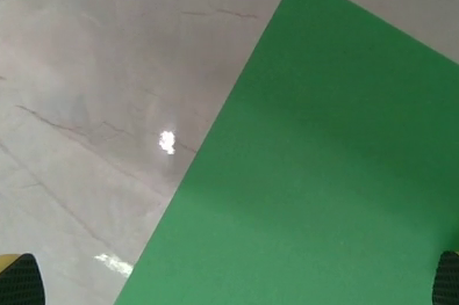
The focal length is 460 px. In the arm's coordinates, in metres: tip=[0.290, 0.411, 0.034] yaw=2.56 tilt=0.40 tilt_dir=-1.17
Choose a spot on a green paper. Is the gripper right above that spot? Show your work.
Green paper: at (358, 155)
Spot straight below the gripper: (262, 233)
Gap right in the picture ≈ 0.021 m
Gap up in the picture ≈ 0.022 m
Picture right, in the arm's axes = (cos(yaw), sin(yaw)) = (cos(2.56), sin(2.56)) = (-0.836, 0.549)
Picture up, in the arm's axes = (-sin(yaw), cos(yaw)) = (-0.549, -0.836)
Move = gap right × picture right + gap up × picture up = 0.021 × (-0.836, 0.549) + 0.022 × (-0.549, -0.836) = (-0.030, -0.007) m
Target = tip + move = (0.290, 0.411) + (-0.030, -0.007) = (0.260, 0.404) m
Distance to move = √((-0.030)² + (-0.007)²) = 0.031 m
Lined up (within 0.02 m)? 0.031 ≥ 0.02, so no
